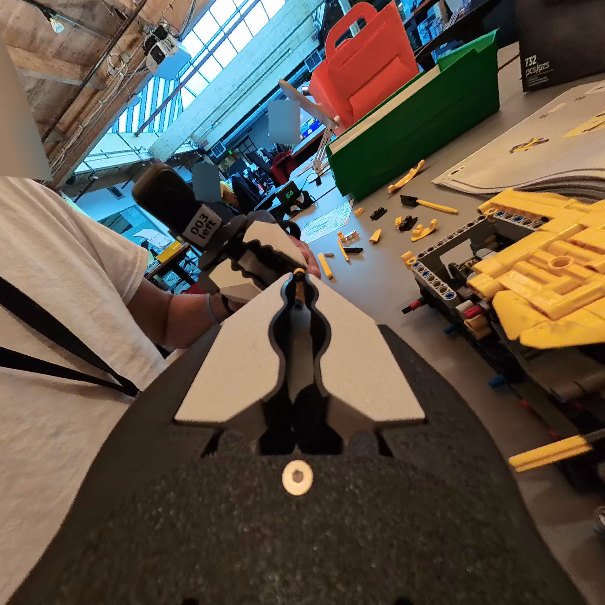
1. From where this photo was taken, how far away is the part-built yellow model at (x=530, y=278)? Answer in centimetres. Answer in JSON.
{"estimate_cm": 11.0}
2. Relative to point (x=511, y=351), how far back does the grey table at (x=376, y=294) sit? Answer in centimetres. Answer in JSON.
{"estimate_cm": 14.1}
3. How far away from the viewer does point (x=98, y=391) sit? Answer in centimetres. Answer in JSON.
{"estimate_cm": 24.7}
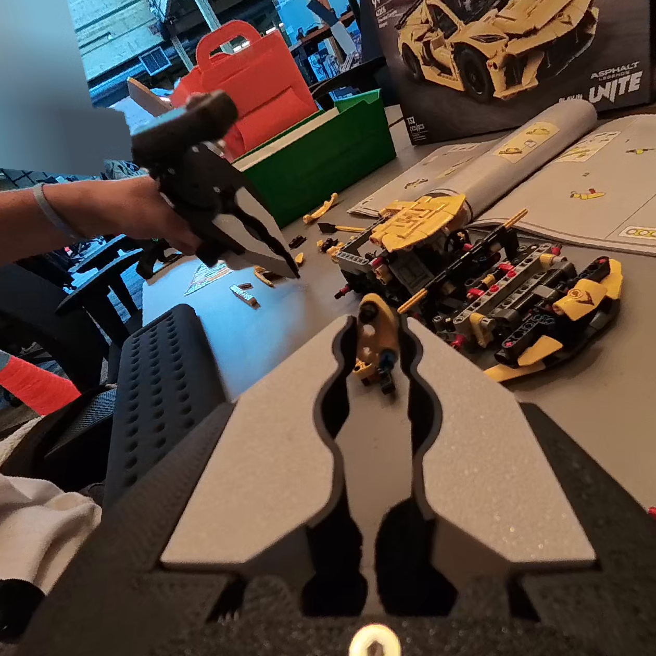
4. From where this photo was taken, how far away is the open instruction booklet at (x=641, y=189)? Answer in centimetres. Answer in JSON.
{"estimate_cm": 30.7}
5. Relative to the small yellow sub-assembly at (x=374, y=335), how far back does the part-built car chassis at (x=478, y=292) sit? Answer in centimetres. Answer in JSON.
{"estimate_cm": 12.1}
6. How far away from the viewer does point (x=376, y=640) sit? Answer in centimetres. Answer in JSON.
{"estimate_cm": 4.8}
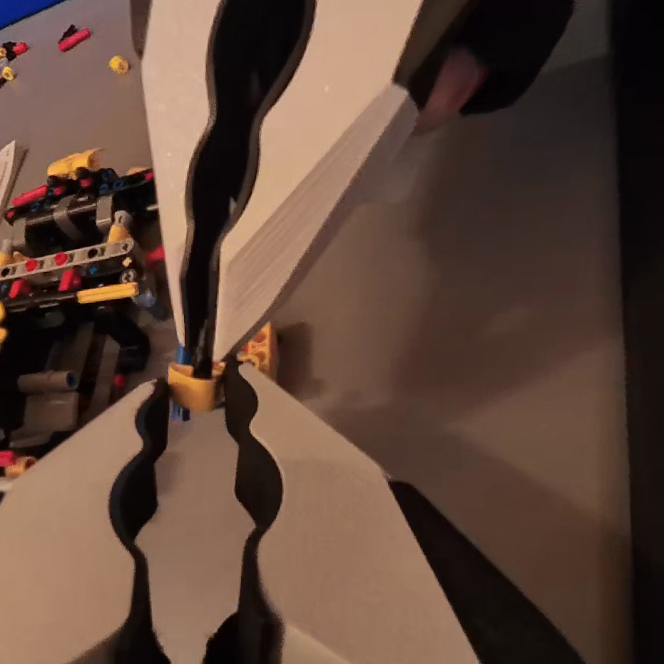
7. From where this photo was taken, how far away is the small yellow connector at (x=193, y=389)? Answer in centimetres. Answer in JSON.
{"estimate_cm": 13.5}
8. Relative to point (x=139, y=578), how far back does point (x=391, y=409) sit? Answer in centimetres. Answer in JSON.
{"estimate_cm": 11.3}
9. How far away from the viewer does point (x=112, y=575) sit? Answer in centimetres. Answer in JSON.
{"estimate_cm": 6.9}
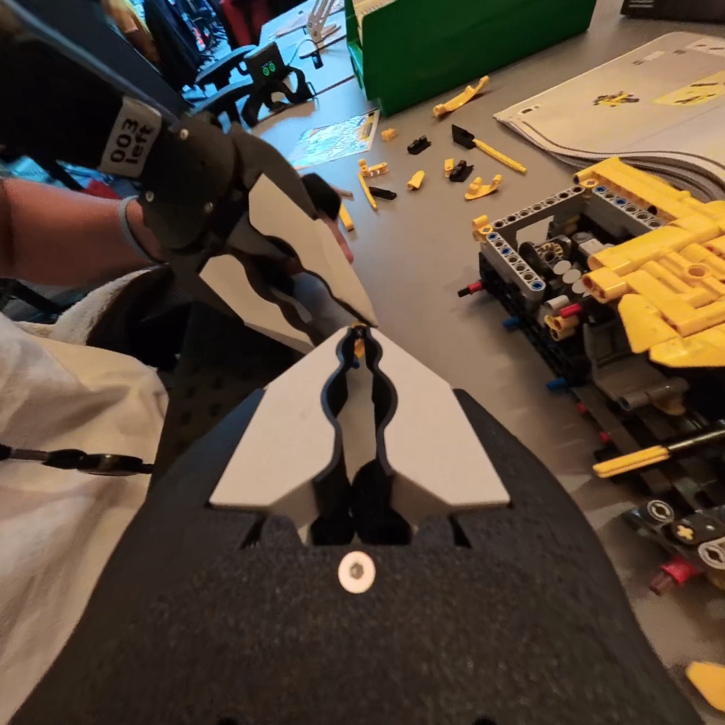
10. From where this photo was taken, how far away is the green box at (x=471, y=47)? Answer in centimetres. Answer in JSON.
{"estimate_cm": 37.1}
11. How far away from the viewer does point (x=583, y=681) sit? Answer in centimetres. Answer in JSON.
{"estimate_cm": 3.9}
